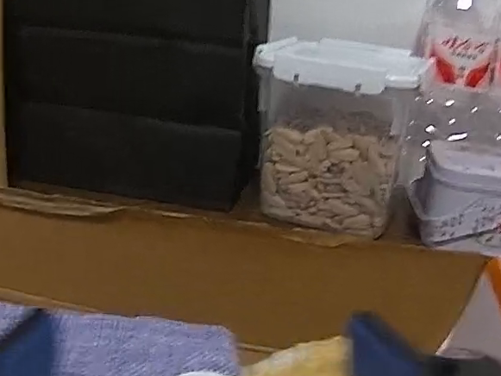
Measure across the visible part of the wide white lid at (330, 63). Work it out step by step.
Actual size ≈ 11.6 cm
Endpoints: (256, 52), (420, 77)
Size in pixels = √((420 - 256)² + (77 - 52)²) = 166 px
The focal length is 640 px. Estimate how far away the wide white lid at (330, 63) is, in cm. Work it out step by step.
Distance = focal length · actual size / size in pixels = 640 · 11.6 / 166 = 44.7 cm
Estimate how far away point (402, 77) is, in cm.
40.2
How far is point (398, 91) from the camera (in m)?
0.408
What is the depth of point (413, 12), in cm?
52.3
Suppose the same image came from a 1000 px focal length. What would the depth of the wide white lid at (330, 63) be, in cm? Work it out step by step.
Distance = focal length · actual size / size in pixels = 1000 · 11.6 / 166 = 69.9 cm
